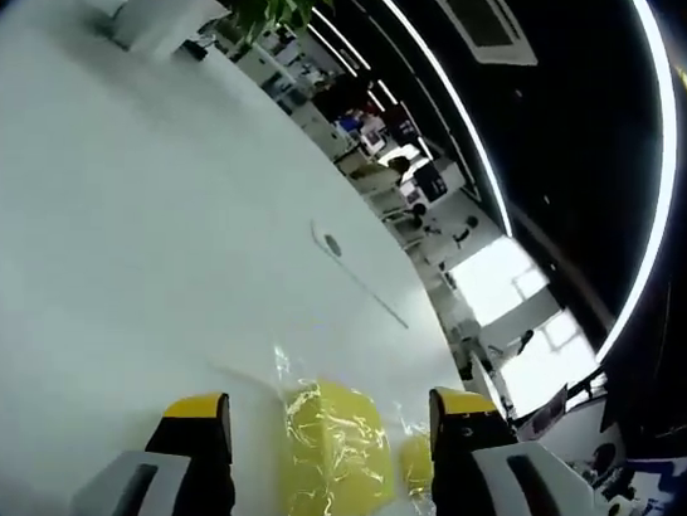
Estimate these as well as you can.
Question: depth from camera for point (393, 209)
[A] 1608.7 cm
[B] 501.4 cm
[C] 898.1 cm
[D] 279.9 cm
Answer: [D] 279.9 cm

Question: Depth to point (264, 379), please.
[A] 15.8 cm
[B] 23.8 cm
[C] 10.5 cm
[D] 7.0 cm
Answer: [A] 15.8 cm

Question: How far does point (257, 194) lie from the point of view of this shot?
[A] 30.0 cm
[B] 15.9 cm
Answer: [A] 30.0 cm

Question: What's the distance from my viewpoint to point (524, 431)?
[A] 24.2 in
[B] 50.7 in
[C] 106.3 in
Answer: [A] 24.2 in

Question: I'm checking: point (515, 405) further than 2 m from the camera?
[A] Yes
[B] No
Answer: [A] Yes

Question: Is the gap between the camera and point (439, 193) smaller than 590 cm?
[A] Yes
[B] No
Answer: [A] Yes

